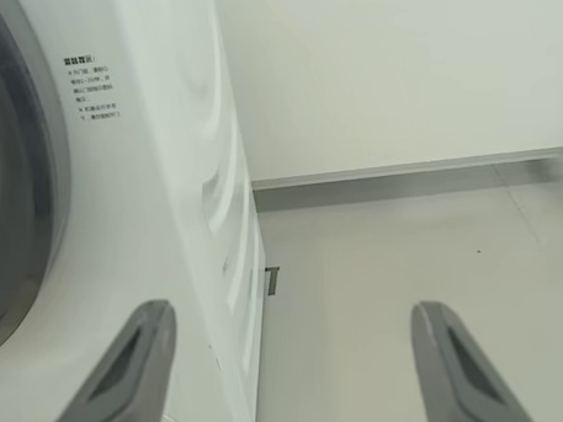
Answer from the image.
**Question:** Camera distance of the spot at (174, 158)? No need to be exact.
**Answer:** 0.45 meters

**Question:** Camera distance of the spot at (551, 85)? No need to be exact.
**Answer:** 1.00 meters

**Question:** Camera distance of the spot at (482, 27)? No need to be exact.
**Answer:** 0.97 meters

